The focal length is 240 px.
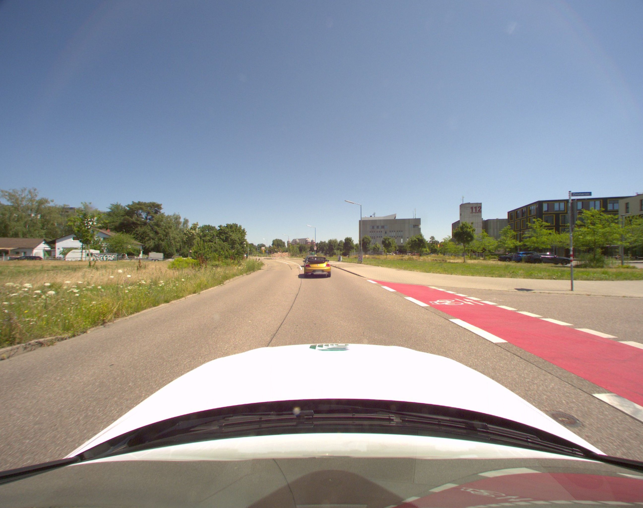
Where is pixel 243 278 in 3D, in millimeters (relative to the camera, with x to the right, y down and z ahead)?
(-5889, 1809, 17200)

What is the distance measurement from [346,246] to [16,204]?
91652mm

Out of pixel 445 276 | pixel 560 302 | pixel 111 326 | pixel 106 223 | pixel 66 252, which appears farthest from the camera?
pixel 66 252

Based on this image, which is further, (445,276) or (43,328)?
(445,276)

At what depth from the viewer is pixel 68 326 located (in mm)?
4993

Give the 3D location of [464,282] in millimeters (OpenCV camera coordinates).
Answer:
(6952, 1468, 12055)

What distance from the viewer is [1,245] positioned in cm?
5245

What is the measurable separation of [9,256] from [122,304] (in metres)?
78.9

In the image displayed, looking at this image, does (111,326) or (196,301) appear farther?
(196,301)

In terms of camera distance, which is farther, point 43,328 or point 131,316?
point 131,316

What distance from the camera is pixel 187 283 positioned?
32.2ft

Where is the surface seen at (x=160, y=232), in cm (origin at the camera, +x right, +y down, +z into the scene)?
(-5460, -665, 7918)

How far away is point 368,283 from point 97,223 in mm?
24803

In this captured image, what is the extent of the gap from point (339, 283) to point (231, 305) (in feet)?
21.5

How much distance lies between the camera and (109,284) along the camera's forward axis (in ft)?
34.5

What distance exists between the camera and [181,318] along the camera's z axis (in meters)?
6.13

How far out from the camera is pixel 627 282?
37.0ft

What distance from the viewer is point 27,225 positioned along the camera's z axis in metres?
69.1

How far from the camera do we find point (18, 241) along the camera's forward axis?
5495 centimetres

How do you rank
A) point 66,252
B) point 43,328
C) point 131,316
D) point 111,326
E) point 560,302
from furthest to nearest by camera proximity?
point 66,252 > point 560,302 > point 131,316 > point 111,326 > point 43,328

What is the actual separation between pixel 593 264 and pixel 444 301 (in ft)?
85.9

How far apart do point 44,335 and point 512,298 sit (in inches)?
462

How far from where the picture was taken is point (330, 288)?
11098 mm
